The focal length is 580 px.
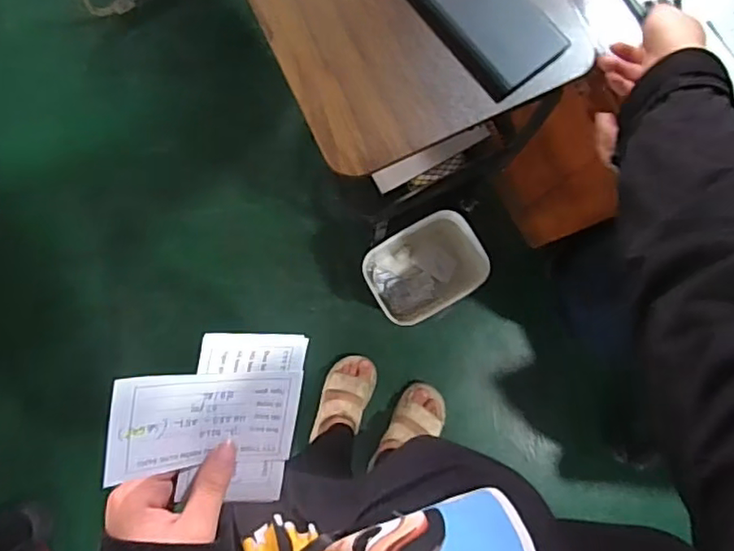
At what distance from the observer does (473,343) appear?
1254mm

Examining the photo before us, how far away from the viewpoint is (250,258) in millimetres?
1171

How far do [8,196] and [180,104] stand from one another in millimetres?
441

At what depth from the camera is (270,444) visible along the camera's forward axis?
0.362 m

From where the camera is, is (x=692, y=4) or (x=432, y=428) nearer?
(x=692, y=4)

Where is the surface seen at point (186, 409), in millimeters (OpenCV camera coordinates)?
(-102, 74, 333)

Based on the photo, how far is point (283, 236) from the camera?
1.186 m

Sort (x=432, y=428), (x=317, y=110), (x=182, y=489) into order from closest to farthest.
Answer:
(x=182, y=489)
(x=317, y=110)
(x=432, y=428)

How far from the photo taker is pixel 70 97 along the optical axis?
4.231ft

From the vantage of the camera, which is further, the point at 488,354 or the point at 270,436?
the point at 488,354

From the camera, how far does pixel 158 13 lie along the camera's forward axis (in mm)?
1256

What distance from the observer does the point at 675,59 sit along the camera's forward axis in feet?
1.314

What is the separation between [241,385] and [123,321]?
1088 mm

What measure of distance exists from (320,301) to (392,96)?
2.461 feet

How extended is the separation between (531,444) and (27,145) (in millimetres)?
1291

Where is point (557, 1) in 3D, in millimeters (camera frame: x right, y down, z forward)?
(185, -268, 543)

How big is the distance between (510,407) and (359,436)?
0.322 meters

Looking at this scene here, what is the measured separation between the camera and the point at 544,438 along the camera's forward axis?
1268 millimetres

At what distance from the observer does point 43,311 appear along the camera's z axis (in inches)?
51.25

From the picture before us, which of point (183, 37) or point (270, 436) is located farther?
point (183, 37)

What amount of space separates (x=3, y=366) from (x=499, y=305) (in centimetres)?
111.3

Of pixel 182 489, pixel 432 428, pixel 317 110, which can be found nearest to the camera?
pixel 182 489

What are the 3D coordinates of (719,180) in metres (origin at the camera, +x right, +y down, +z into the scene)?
(0.191, -0.052, 0.311)
